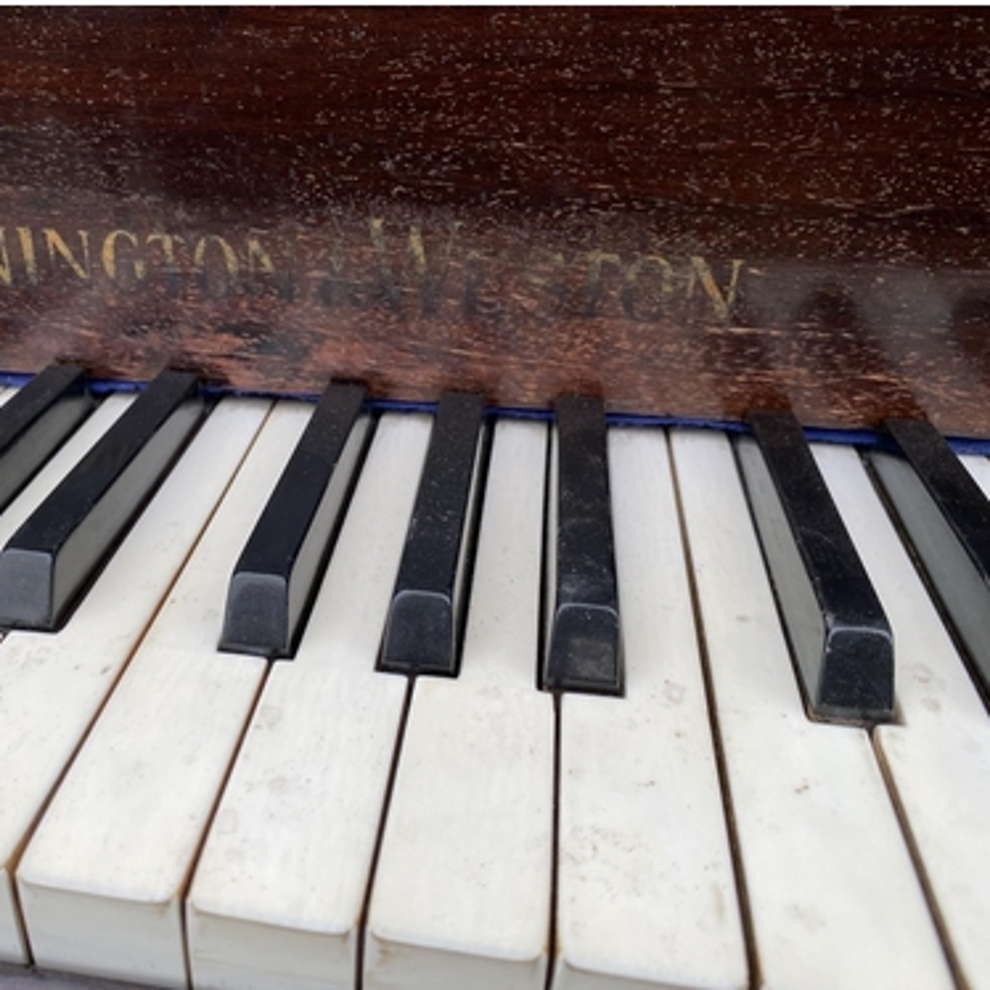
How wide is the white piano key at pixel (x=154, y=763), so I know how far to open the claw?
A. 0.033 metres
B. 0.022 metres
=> B
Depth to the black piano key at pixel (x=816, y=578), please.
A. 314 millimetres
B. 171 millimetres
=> A
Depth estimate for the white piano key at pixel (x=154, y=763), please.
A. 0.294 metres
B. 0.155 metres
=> A
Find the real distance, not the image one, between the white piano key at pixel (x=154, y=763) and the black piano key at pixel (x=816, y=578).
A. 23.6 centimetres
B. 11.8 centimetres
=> B
